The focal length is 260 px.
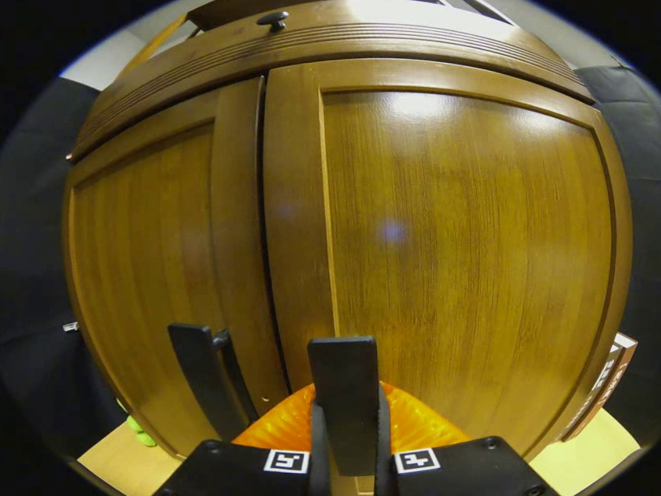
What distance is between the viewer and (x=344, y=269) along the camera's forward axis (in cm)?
14.7

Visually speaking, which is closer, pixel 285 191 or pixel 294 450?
pixel 294 450

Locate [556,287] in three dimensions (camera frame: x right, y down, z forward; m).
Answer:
(0.166, 0.029, 0.131)

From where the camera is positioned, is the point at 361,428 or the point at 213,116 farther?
the point at 213,116

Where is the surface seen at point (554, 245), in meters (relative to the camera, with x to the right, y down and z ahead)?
(0.157, -0.007, 0.129)

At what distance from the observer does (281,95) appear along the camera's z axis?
132 millimetres

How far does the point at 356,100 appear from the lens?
0.444ft

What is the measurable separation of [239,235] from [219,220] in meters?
0.017

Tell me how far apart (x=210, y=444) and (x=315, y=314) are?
0.096 metres

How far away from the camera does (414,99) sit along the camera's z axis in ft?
0.431

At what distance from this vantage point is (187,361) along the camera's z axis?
0.113 meters

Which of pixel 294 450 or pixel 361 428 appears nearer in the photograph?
pixel 294 450

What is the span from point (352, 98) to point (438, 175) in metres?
0.078

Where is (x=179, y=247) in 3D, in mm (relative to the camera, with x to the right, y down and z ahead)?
(-106, -3, 157)

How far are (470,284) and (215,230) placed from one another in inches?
6.29

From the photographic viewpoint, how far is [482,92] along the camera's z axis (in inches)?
4.82

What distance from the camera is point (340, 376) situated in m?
0.101

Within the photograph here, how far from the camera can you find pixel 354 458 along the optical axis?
89 millimetres

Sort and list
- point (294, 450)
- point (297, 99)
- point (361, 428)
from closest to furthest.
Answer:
1. point (294, 450)
2. point (361, 428)
3. point (297, 99)

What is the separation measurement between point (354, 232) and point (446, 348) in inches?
4.18

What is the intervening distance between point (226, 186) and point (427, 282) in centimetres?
13.6

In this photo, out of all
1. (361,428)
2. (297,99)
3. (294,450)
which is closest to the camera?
(294,450)

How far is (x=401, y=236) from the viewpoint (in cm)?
14.2
